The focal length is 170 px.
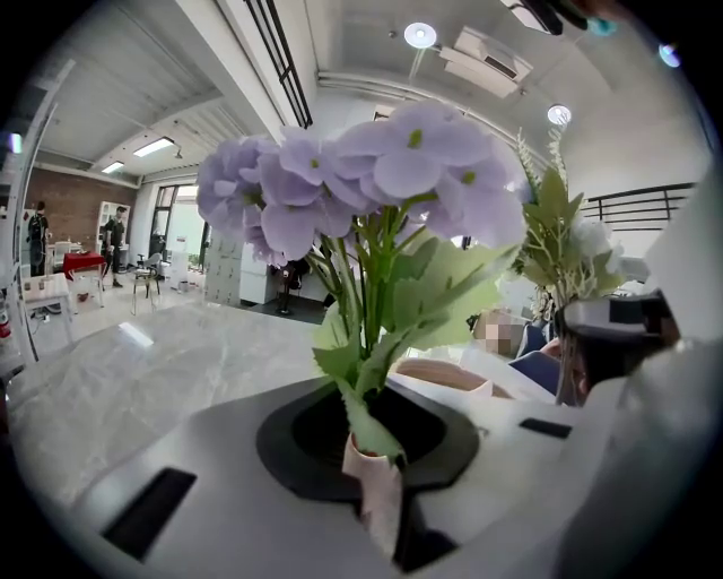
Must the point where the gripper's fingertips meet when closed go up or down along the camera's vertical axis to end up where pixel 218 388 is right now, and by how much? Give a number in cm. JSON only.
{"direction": "down", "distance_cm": 11.3}

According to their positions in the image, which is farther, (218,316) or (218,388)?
(218,316)

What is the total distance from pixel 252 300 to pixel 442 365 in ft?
10.235

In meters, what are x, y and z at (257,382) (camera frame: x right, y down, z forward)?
(-0.186, 0.168, 0.255)

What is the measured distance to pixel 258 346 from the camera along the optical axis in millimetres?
367

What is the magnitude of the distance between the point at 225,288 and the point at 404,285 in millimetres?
3579

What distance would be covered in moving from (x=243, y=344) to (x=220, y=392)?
16.6cm

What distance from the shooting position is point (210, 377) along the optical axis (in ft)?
0.741

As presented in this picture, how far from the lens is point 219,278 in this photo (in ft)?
8.593

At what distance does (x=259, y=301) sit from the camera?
265.1 cm

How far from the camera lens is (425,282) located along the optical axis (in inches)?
3.52

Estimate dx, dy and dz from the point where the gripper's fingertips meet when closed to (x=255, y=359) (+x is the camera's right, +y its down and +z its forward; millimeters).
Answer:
(-235, 98, 209)

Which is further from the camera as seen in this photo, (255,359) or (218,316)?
(218,316)

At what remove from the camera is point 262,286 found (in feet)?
8.501

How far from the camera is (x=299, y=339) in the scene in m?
0.463

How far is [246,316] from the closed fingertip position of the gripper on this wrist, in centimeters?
55.2

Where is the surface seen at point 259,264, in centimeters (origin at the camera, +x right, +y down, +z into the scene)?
(-165.4, -40.6, 252.2)

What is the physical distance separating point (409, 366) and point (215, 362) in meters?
0.380

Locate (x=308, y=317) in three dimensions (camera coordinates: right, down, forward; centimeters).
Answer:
(-80.4, 43.5, 254.9)

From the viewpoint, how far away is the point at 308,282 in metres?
3.057

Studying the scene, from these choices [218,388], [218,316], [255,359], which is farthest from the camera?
[218,316]

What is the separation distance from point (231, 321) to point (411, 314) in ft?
1.818

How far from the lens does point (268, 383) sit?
0.261 meters

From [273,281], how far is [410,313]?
10.185 ft

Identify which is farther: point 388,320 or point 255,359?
point 255,359

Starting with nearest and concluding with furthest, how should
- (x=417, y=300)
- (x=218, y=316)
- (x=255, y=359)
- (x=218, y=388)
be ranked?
(x=417, y=300) < (x=218, y=388) < (x=255, y=359) < (x=218, y=316)
